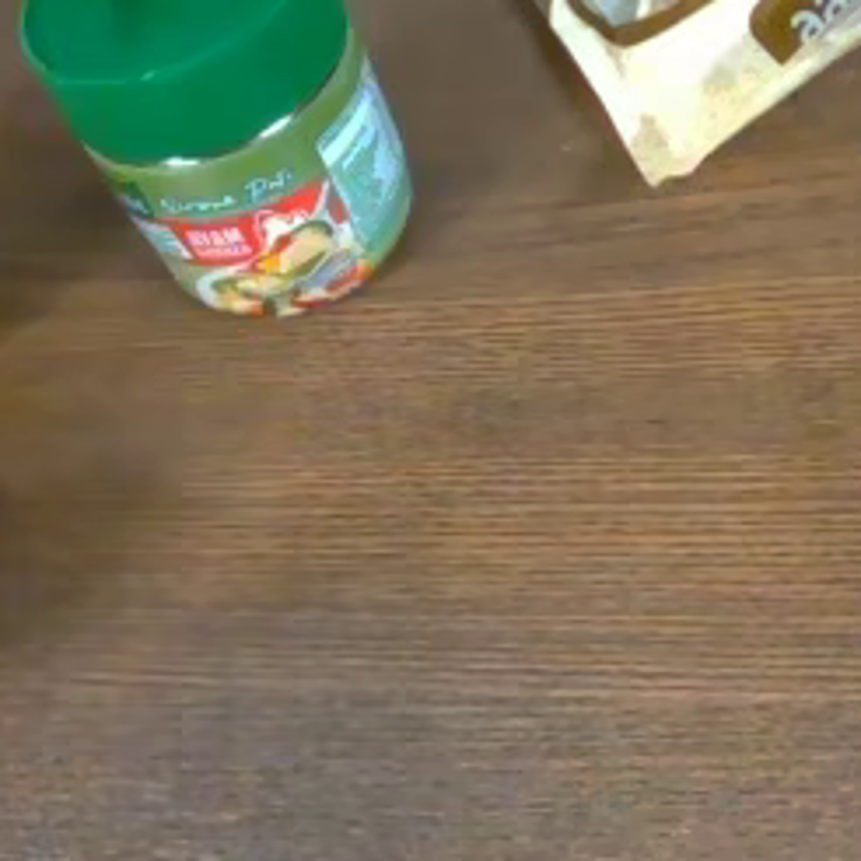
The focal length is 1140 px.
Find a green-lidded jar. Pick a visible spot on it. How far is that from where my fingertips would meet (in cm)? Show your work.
Where the fingertips would meet: pixel (509, 671), depth ≈ 9.5 cm
Green-lidded jar: pixel (187, 36), depth ≈ 23.0 cm
Forward = object depth - fingertip depth = 23.0 - 9.5 = 13.5 cm
Right of the fingertips ≈ -6.7 cm
Down from the fingertips ≈ -8.1 cm
Distance = √(forward² + right² + down²) = √(13.5² + (-6.7)² + (-8.1)²) = 17.1 cm
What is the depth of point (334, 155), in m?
0.253
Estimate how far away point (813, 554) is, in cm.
22.3
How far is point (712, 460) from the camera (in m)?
0.240
